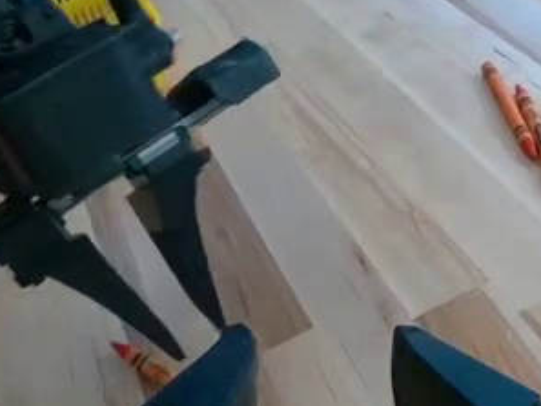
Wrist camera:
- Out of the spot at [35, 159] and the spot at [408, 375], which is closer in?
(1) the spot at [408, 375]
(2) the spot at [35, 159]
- (1)
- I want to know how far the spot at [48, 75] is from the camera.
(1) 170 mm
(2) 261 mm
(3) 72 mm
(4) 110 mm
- (1)
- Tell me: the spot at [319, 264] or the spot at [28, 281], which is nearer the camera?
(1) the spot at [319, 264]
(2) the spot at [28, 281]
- (2)
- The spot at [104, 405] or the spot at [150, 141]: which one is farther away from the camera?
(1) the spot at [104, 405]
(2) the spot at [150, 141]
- (1)
